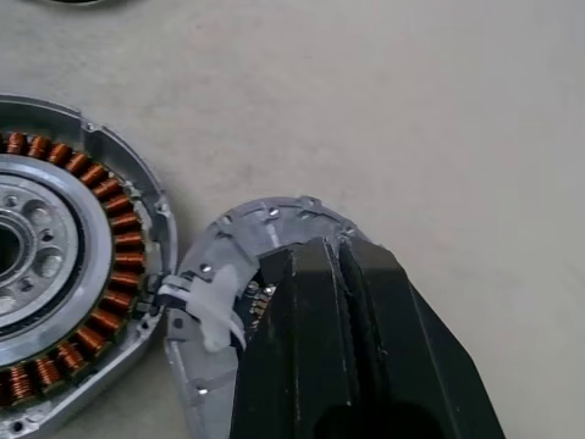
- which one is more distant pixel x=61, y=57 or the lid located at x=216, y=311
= pixel x=61, y=57
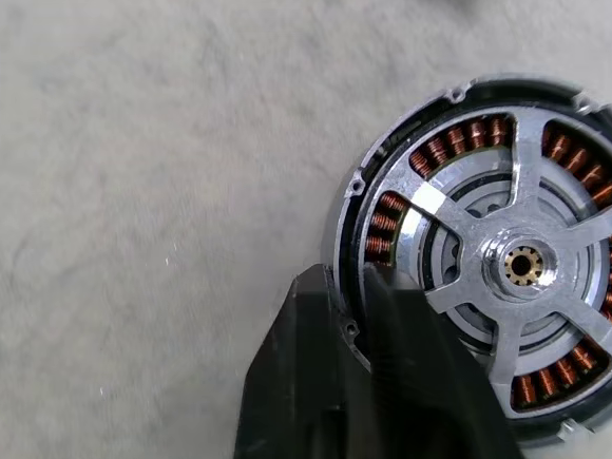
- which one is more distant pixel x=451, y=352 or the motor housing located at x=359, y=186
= motor housing located at x=359, y=186
